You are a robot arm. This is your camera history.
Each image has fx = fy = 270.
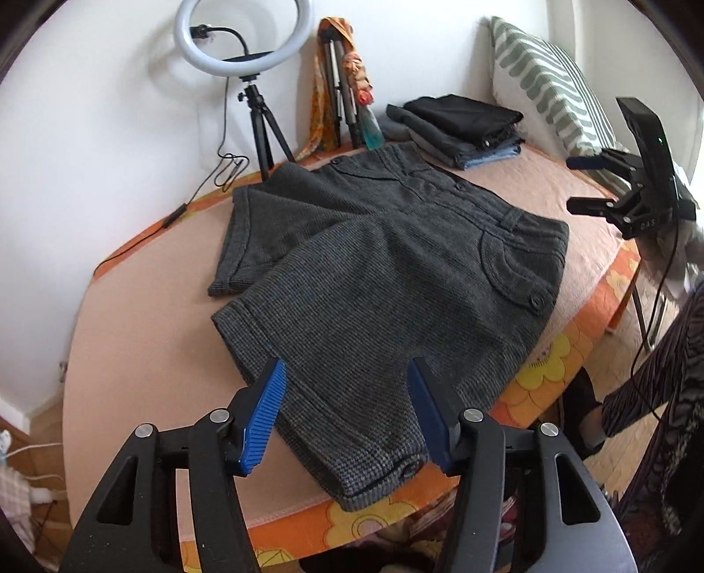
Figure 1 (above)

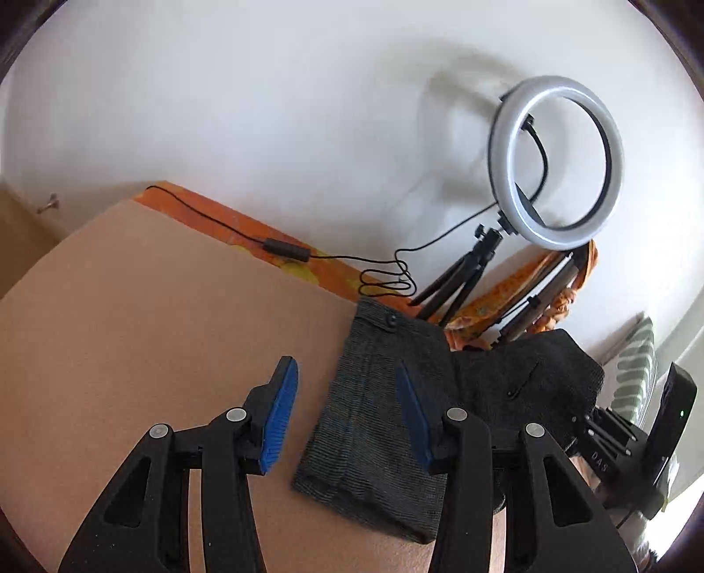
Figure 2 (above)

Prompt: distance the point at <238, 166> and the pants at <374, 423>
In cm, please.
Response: 40.3 cm

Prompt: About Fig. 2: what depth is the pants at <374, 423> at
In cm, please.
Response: 24.7 cm

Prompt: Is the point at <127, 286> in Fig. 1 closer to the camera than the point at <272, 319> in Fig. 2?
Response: no

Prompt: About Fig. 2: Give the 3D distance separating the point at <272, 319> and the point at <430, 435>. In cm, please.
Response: 25.0 cm

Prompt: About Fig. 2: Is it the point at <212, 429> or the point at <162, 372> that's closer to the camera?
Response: the point at <212, 429>

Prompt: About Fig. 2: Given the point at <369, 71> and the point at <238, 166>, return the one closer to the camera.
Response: the point at <369, 71>

